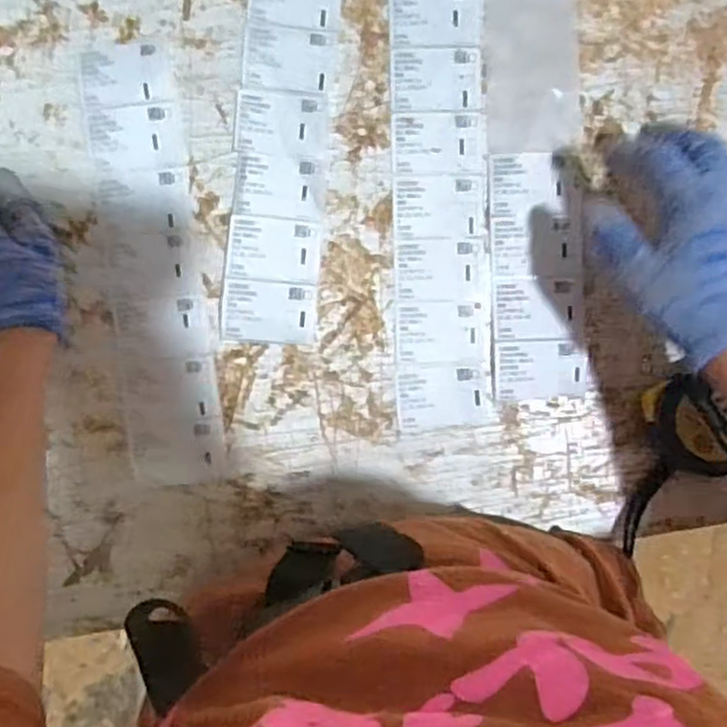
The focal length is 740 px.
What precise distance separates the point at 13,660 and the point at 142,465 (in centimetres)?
18.1

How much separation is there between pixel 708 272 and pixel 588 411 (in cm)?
14.9

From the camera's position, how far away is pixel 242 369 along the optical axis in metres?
0.49

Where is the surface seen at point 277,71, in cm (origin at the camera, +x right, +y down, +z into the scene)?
(-5.5, -18.9, 47.1)

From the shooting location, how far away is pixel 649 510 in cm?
50.4

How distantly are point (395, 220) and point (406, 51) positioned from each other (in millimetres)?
110

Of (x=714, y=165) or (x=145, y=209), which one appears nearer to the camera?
(x=714, y=165)

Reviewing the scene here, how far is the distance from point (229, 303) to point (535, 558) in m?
0.24

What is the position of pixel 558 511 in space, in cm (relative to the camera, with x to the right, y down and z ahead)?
(13.1, 9.9, 50.6)

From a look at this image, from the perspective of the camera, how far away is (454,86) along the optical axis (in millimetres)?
476

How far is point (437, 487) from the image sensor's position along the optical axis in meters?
0.50

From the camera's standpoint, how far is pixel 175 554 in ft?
1.64

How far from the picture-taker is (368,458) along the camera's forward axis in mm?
499

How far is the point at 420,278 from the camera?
0.49 meters

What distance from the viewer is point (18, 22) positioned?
1.522 ft

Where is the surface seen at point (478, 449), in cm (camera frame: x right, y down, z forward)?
(7.7, 5.7, 49.9)

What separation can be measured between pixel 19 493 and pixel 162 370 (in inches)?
5.32

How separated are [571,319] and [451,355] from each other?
3.31 inches

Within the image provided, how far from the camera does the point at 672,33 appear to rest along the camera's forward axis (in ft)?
1.57

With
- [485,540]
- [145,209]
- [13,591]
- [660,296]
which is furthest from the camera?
[145,209]

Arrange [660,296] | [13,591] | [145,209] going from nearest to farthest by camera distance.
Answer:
[13,591] → [660,296] → [145,209]

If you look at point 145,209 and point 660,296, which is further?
point 145,209
